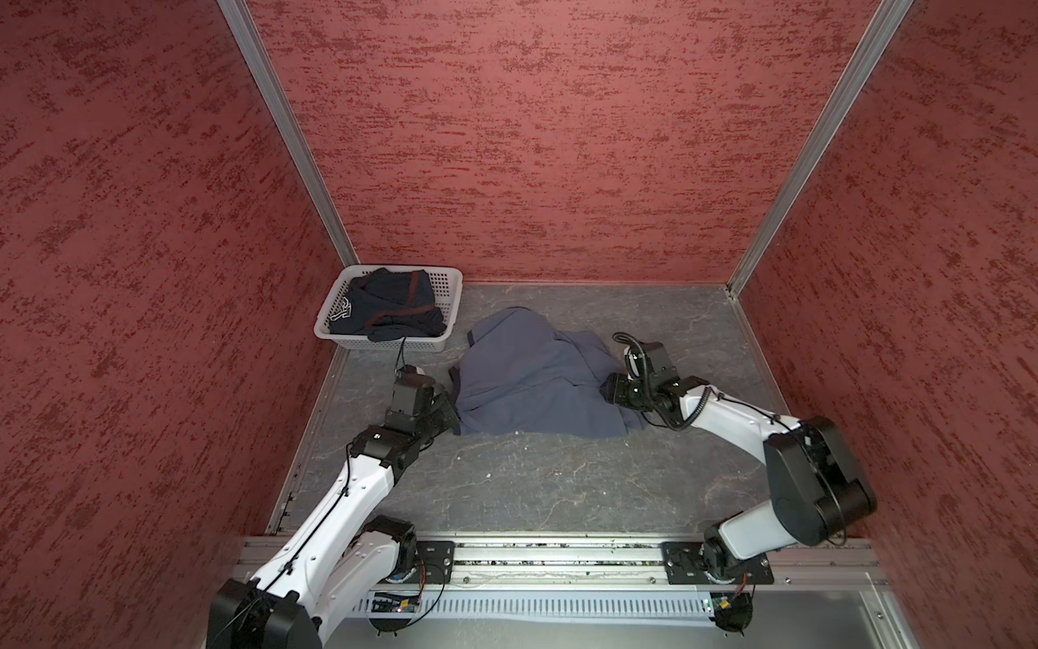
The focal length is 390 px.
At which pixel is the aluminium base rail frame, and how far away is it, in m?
(617, 564), 0.764 m
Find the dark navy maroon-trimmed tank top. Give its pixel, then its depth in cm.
(383, 305), 107.5 cm
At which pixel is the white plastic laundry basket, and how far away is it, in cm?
(446, 282), 115.6 cm
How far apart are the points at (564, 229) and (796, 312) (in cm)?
63.9
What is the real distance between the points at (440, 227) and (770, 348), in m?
1.00
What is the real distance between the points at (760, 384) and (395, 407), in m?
0.91
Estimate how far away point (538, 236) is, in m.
1.12
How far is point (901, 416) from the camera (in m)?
0.72
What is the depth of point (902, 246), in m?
0.72
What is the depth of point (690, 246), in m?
1.17
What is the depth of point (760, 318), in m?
1.17
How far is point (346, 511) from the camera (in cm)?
48.3
